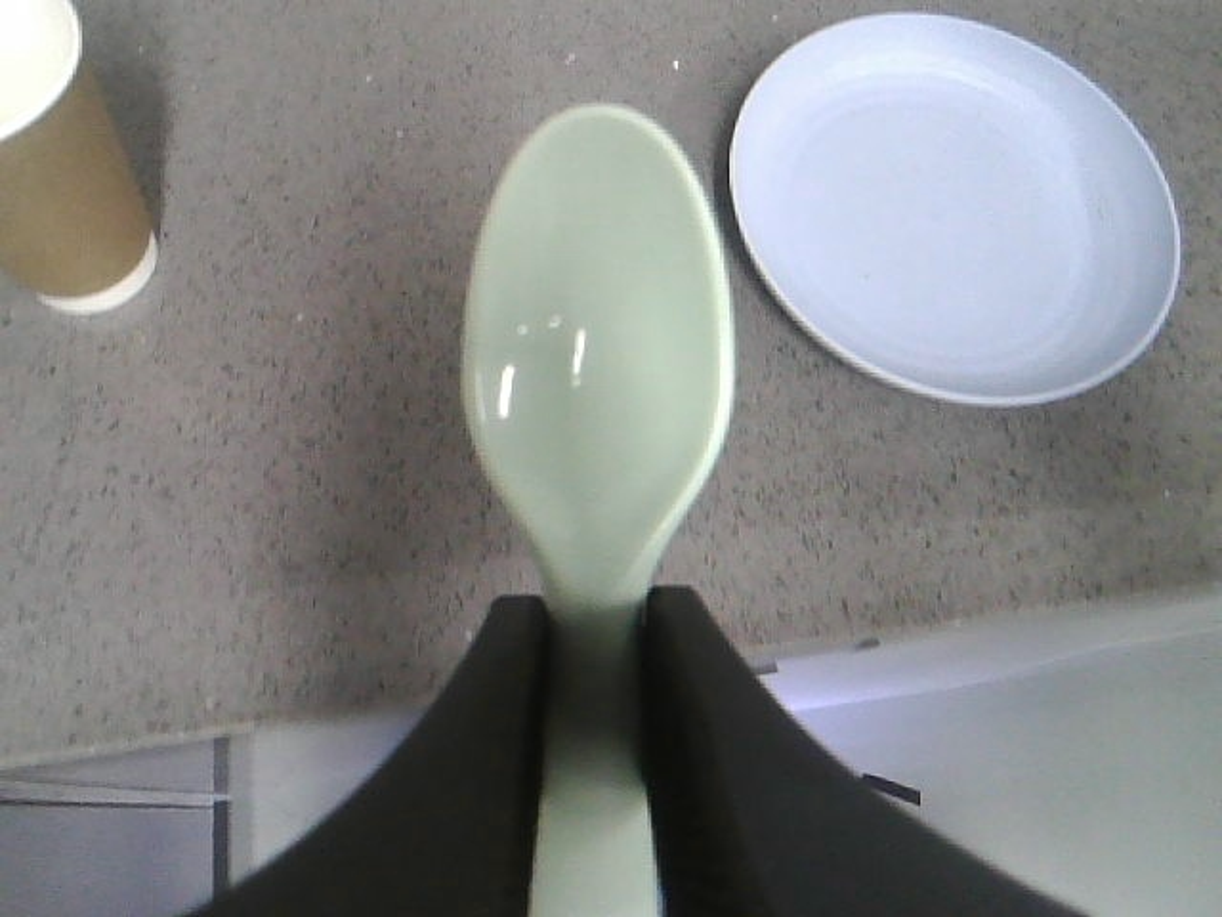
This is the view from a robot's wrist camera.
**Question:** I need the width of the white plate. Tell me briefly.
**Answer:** The white plate: about 22.4 cm.

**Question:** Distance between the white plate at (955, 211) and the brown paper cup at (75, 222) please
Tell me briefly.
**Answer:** Roughly 39.7 cm in a straight line.

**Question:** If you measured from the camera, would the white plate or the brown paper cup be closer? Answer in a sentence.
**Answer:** Pretty sure it's the brown paper cup.

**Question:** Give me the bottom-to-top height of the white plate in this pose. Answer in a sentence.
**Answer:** It stands 2.3 cm high.

